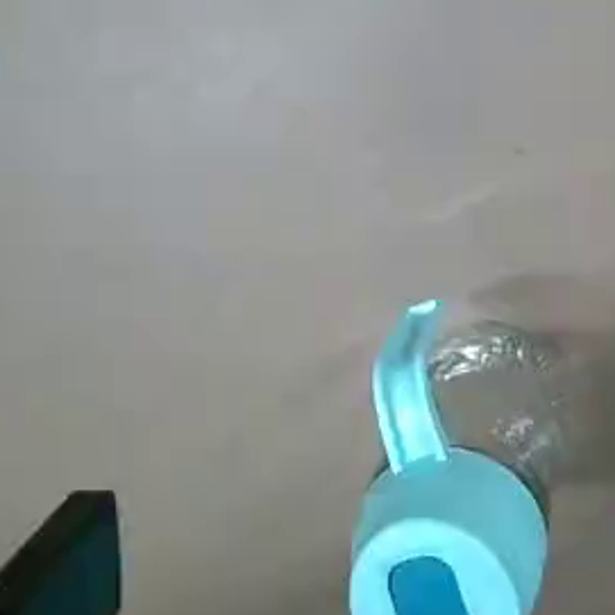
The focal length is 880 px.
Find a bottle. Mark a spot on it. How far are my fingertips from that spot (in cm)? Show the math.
Where the fingertips would meet: pixel (381, 507), depth ≈ 15.6 cm
Bottle: pixel (448, 573), depth ≈ 26.7 cm
Ahead = object depth - fingertip depth = 26.7 - 15.6 = 11.1 cm
Right of the fingertips ≈ 1.4 cm
Down from the fingertips ≈ 5.6 cm
Distance = √(ahead² + right² + down²) = √(11.1² + 1.4² + 5.6²) = 12.5 cm
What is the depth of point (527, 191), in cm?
44.2
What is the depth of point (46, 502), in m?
0.51
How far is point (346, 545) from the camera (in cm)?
48.5
